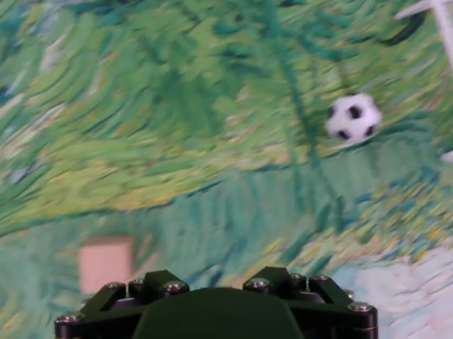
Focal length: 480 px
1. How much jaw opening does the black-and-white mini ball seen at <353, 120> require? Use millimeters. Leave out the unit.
37
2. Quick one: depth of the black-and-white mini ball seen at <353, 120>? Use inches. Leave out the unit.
12.8
